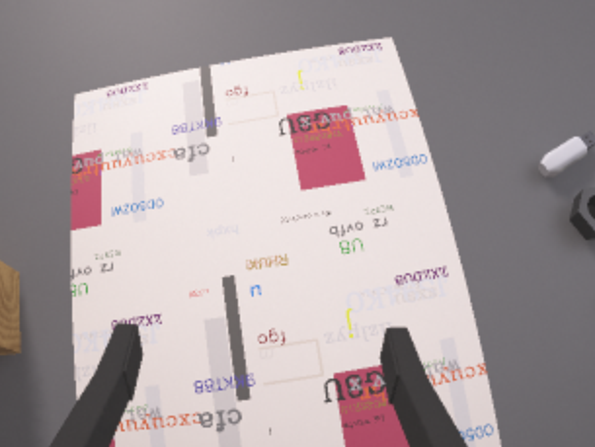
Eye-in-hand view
<question>By how much does the camera's distance to pixel (393, 180) exceed its distance to pixel (317, 434)?</question>
<answer>about 4.9cm</answer>
<question>By how much does the camera's distance to the plug located at (566, 155) exceed its distance to pixel (584, 418)?</question>
<answer>about 4.3cm</answer>
<question>I'd like the distance from the camera to pixel (303, 252).</question>
<answer>about 28.9cm</answer>
<question>Estimate how far from the lens pixel (488, 356) is.</question>
<answer>about 26.4cm</answer>
<question>So how far is the plug located at (566, 155) from pixel (393, 180)?</question>
<answer>about 10.4cm</answer>
